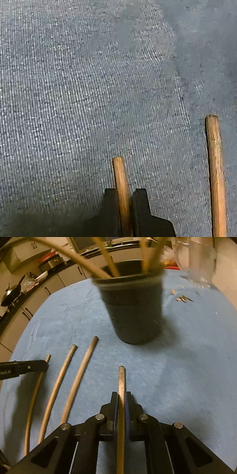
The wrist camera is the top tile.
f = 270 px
The Euclidean distance from the wooden chopstick at (121, 177) to the surface at (194, 218) measures five centimetres.
Seen from the camera, the wooden chopstick at (121, 177) lies at a depth of thirteen centimetres.
The surface at (41, 162) lies at roughly twelve centimetres from the camera.
The surface at (205, 18) is at a depth of nineteen centimetres.
